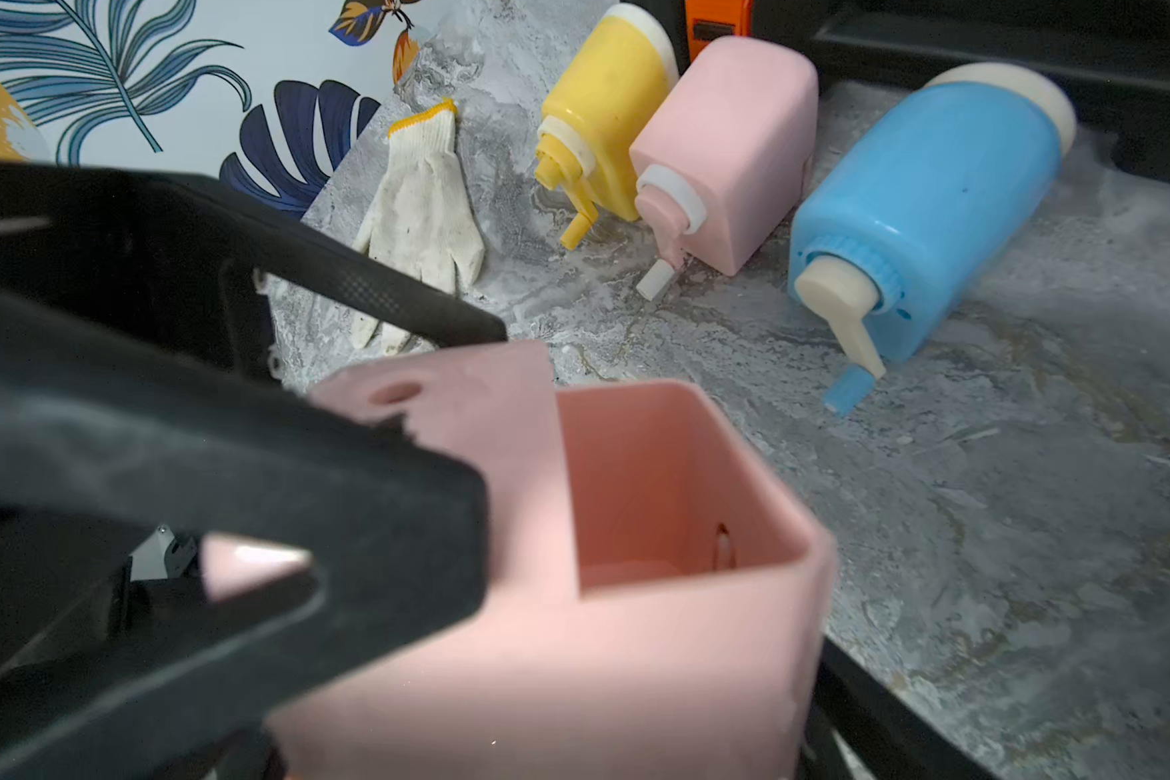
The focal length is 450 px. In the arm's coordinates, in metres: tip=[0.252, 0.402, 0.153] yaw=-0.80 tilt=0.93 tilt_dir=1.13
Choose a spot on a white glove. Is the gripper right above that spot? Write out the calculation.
White glove: at (419, 234)
Spot straight below the gripper: (667, 596)
Gap right in the picture ≈ -0.168 m
Gap up in the picture ≈ 0.240 m
Picture right, in the arm's axes = (cos(yaw), sin(yaw)) = (cos(-0.80), sin(-0.80)) = (0.697, -0.717)
Picture up, in the arm's axes = (-sin(yaw), cos(yaw)) = (0.717, 0.697)
Move = gap right × picture right + gap up × picture up = -0.168 × (0.697, -0.717) + 0.240 × (0.717, 0.697) = (0.055, 0.288) m
New position = tip + move = (0.252, 0.402) + (0.055, 0.288) = (0.307, 0.690) m
Distance to move = √(0.055² + 0.288²) = 0.293 m
Lined up (within 0.02 m)? 0.293 ≥ 0.02, so no
